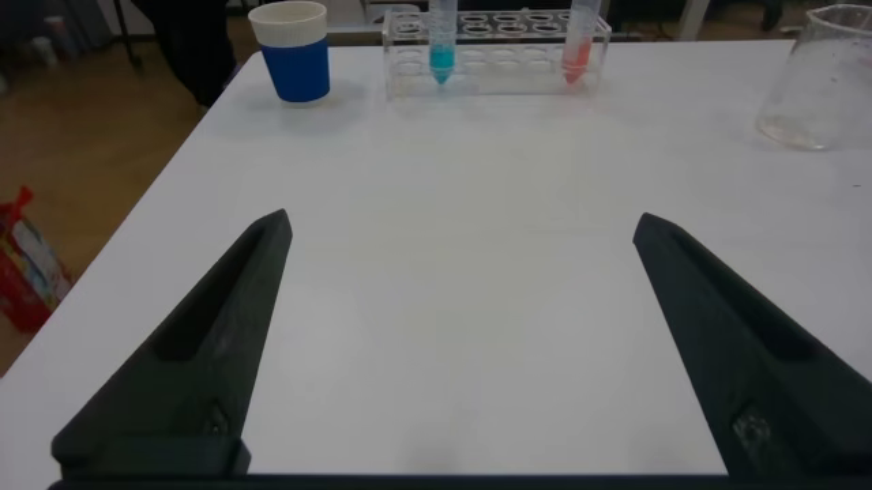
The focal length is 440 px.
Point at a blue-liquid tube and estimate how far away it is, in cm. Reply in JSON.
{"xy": [443, 22], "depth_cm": 44.5}
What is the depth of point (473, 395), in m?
0.24
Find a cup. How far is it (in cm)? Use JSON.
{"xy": [289, 22], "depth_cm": 41.0}
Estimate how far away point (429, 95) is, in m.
0.50
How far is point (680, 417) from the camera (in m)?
0.23
